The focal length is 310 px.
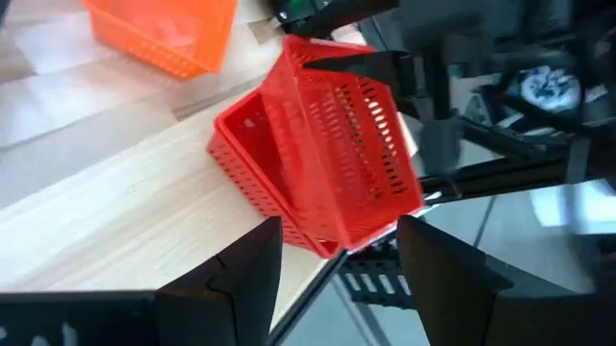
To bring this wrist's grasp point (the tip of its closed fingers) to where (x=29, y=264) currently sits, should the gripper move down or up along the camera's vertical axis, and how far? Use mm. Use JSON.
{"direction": "down", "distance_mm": 37}

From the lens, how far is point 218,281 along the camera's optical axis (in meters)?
0.062

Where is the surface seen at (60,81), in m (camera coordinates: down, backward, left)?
(-0.080, -0.259, 0.211)

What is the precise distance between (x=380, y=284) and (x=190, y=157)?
17.92 inches

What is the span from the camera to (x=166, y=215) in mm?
254

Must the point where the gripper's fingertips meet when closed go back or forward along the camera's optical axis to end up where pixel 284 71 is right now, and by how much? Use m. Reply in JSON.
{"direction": "forward", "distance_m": 0.108}

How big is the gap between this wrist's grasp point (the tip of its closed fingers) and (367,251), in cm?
50.7

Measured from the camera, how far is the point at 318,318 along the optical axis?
1391mm

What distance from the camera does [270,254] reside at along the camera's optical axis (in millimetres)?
84

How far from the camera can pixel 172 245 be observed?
0.253 meters

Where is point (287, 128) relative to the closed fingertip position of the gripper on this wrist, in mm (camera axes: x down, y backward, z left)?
(-54, -120, 27)

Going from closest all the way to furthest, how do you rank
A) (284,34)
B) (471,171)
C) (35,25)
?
(35,25)
(471,171)
(284,34)

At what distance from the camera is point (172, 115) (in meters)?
0.317

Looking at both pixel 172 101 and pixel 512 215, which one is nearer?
pixel 172 101

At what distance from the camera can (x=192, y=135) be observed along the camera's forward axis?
28.3cm

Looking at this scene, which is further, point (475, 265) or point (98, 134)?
point (98, 134)

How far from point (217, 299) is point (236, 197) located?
0.250 m

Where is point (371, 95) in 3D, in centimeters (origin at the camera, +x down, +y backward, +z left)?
(-6.2, -24.1, -4.6)

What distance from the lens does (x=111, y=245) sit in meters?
0.225

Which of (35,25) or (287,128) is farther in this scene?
(35,25)

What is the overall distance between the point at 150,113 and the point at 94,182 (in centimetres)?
9.9

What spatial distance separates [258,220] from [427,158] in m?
0.183

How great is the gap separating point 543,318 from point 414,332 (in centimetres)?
208.0

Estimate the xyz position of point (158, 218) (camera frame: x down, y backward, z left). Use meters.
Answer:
(0.034, -0.250, 0.123)

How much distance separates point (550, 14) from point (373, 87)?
0.378 feet

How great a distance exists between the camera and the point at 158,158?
26.0 cm

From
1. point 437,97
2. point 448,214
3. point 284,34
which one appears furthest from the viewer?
point 448,214
